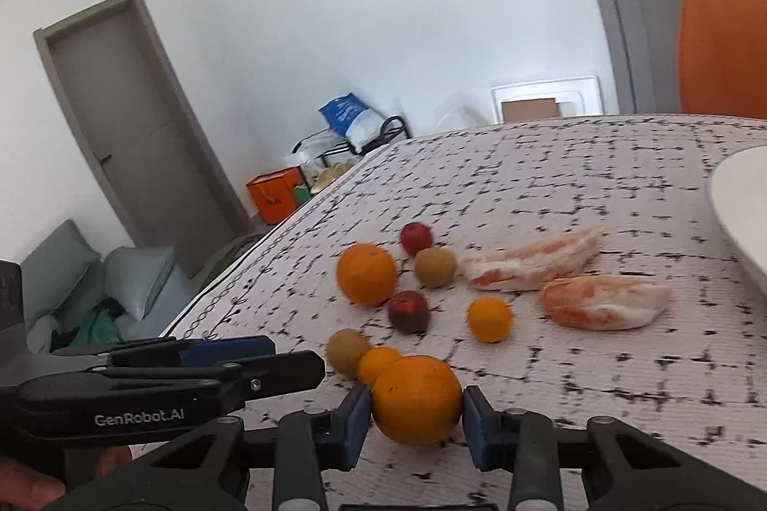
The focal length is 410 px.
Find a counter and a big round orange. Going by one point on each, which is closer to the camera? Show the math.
Counter: at (623, 372), depth ≈ 16.3 cm
Big round orange: at (417, 399), depth ≈ 12.8 cm
Comparison: 12.8 < 16.3
Closer: big round orange
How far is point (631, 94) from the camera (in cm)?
129.0
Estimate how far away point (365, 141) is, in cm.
179.6
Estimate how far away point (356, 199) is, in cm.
42.7
